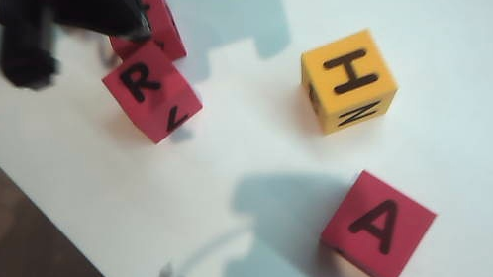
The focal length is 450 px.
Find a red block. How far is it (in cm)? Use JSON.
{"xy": [377, 226], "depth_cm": 28.0}
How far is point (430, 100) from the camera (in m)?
0.347
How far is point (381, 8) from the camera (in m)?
0.378
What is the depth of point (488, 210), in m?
0.316
